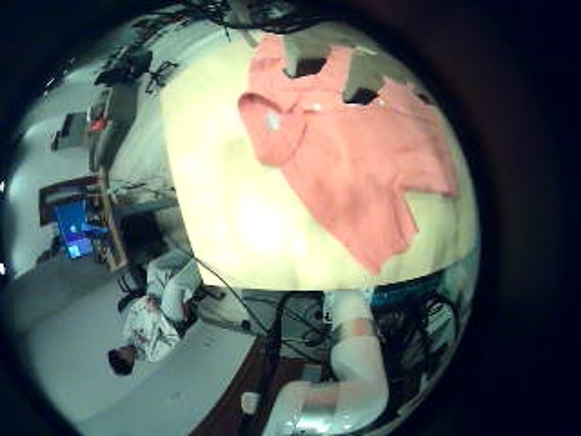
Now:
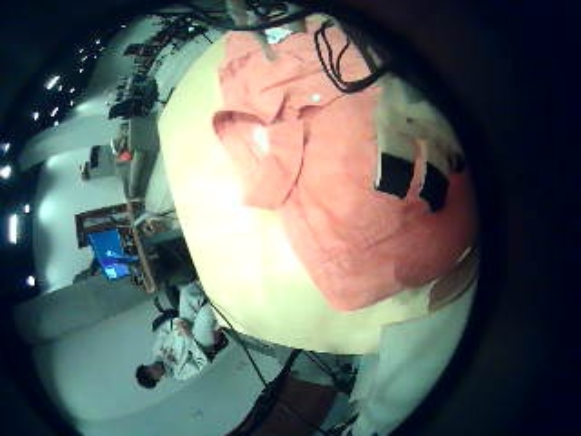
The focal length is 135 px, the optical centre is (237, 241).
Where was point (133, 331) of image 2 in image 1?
[99, 315]
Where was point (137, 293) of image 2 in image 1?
[100, 273]
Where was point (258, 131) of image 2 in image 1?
[272, 115]
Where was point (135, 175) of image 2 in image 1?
[103, 145]
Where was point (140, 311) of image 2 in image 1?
[104, 293]
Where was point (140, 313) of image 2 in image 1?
[104, 295]
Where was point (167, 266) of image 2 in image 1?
[132, 243]
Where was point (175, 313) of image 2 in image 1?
[140, 292]
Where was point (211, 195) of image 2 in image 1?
[218, 155]
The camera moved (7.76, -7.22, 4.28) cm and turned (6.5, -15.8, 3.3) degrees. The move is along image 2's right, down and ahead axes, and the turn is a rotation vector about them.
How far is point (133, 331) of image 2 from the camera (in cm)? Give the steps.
Match in image 1: (99, 315)
Lens distortion: too large to triangulate
Estimated depth ~ 140.3 cm
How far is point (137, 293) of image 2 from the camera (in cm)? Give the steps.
Match in image 1: (100, 273)
Lens distortion: too large to triangulate
Estimated depth ~ 174.3 cm
